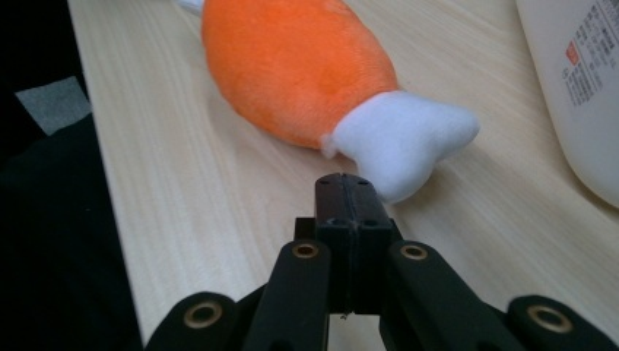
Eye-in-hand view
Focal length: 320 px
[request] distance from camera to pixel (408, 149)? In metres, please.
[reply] 0.111 m
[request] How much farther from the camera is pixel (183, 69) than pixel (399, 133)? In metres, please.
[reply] 0.094 m
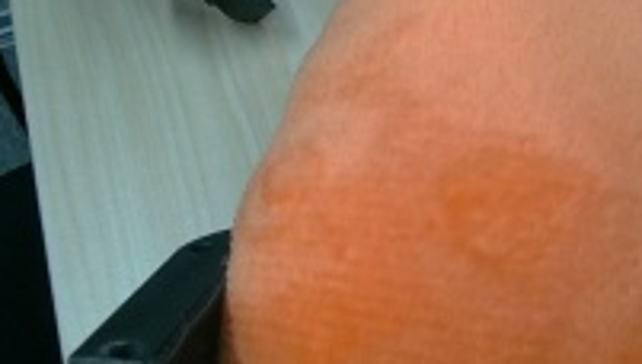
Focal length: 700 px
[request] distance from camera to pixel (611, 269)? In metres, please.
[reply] 0.057 m
